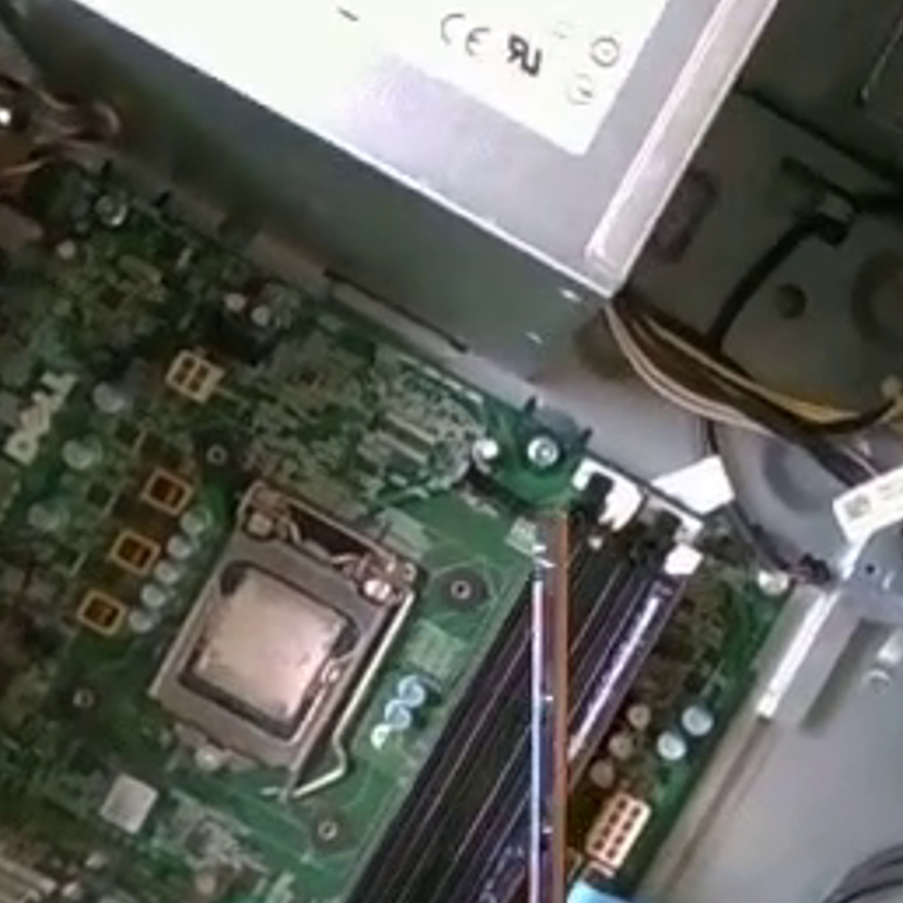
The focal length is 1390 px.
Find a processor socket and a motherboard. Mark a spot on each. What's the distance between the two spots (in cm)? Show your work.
Processor socket: at (295, 614), depth ≈ 37.1 cm
Motherboard: at (134, 757), depth ≈ 37.7 cm
Difference in the image plane ≈ 5.9 cm
Depth difference = 37.7 - 37.1 = 0.6 cm
Total distance = sqrt(difference in the image plane^2 + depth difference^2) = sqrt(5.9^2 + 0.6^2) = 5.9 cm
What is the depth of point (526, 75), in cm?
22.8
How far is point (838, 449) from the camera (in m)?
0.38
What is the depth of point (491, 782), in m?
0.37
